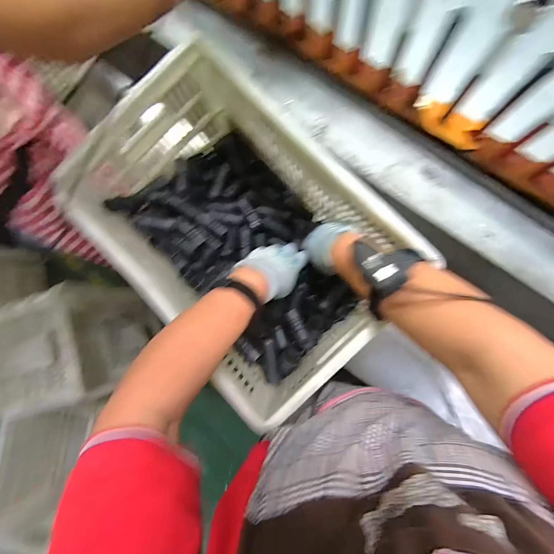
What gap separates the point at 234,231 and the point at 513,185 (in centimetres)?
46.1

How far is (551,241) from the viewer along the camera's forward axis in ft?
1.376

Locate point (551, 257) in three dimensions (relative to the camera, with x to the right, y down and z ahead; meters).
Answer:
(0.395, -0.028, 0.423)

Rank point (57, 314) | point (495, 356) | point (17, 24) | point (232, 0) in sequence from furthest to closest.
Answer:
point (57, 314), point (232, 0), point (17, 24), point (495, 356)

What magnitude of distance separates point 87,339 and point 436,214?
1.459 meters

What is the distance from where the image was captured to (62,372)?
0.815m

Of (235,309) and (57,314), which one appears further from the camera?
(57,314)

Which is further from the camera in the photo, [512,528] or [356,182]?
[356,182]

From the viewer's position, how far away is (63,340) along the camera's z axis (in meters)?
0.830

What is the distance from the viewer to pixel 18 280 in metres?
1.092

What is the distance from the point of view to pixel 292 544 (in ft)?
0.606

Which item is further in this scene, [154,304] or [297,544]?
[154,304]

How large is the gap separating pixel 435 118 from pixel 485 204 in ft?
0.488

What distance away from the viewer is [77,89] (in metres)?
0.695

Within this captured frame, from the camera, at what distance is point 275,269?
1.341 ft

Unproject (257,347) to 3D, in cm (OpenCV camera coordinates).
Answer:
(-3.0, 11.1, 46.5)

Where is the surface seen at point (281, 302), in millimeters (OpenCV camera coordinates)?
(8, 45, 508)

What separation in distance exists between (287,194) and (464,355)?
45.0 cm

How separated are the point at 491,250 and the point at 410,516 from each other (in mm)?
413

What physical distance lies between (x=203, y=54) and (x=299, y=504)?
0.538 metres

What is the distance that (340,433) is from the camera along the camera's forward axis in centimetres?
27.4

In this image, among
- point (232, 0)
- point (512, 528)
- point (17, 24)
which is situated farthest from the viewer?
point (232, 0)

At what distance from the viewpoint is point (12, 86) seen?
1.394ft
